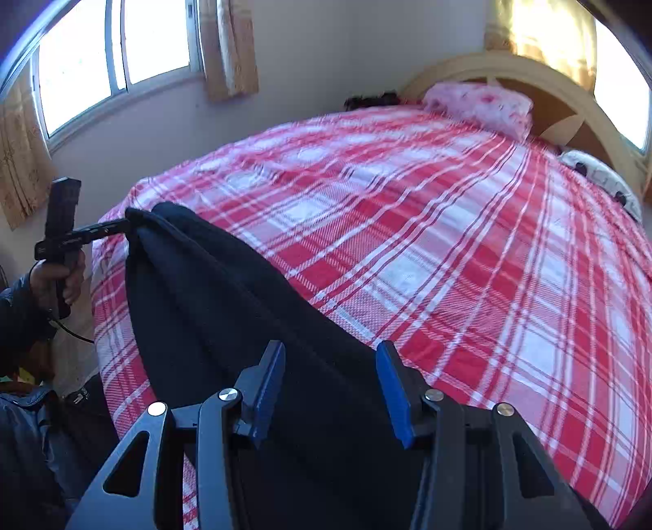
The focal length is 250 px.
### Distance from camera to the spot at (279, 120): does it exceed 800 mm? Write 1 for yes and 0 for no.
1

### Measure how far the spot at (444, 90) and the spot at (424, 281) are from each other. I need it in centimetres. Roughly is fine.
approx. 128 cm

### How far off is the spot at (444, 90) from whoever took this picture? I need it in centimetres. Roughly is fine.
approx. 90 cm

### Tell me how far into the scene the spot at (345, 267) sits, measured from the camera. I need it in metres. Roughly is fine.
approx. 0.26 m

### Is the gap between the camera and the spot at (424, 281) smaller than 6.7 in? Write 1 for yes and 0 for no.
0

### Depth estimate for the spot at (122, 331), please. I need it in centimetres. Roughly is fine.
approx. 20 cm

